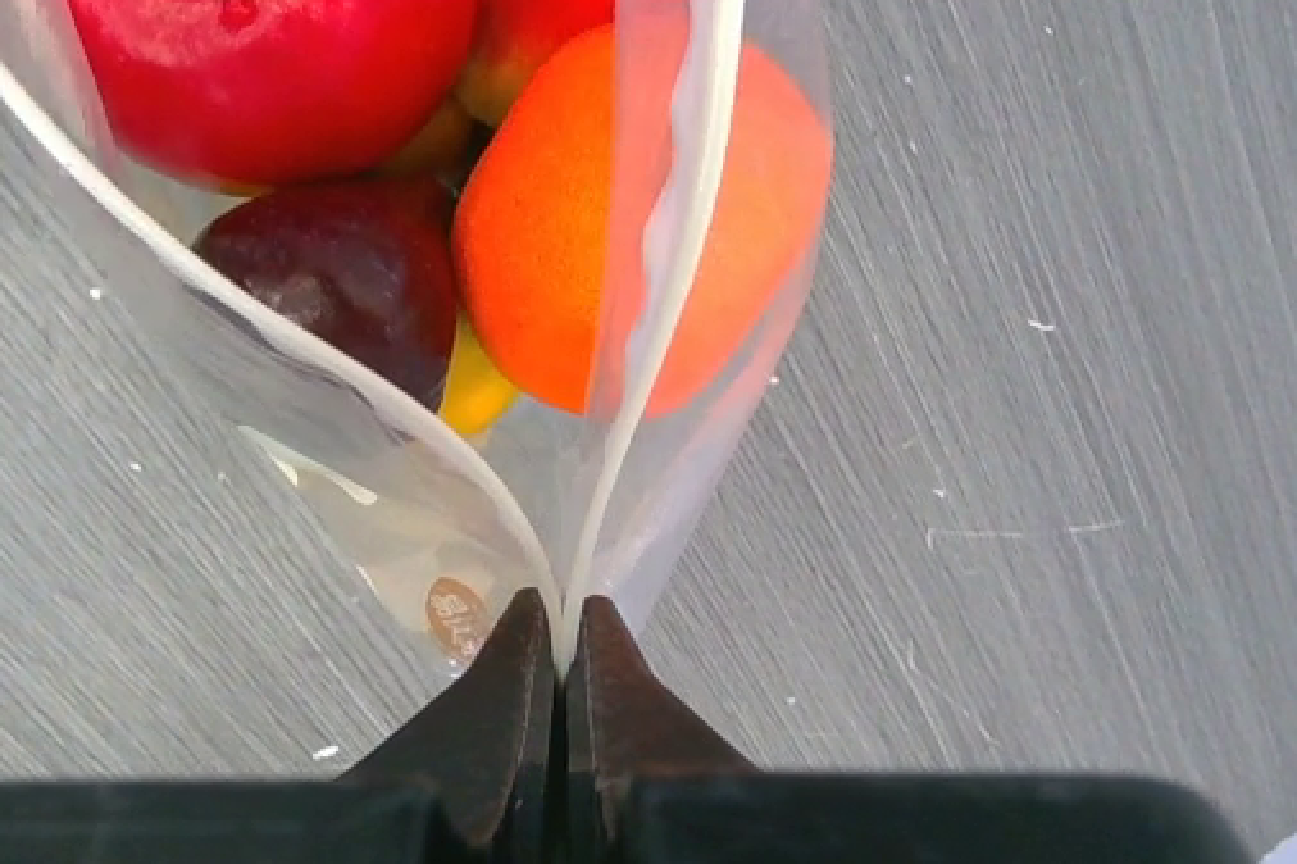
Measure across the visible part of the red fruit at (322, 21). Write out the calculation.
True span ≈ 6.1 cm
Edges: (75, 21), (472, 21)
Span in pixels = 472 − 75 = 397 px
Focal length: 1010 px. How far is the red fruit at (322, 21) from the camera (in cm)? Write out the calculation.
Distance = focal length × true span ÷ span in pixels = 1010 × 6.1 ÷ 397 = 15.5 cm
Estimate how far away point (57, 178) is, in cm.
26.2
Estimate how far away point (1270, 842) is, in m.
0.50
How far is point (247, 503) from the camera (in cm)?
30.1
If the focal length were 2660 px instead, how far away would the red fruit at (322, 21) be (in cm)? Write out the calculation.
Distance = focal length × true span ÷ span in pixels = 2660 × 6.1 ÷ 397 = 40.9 cm
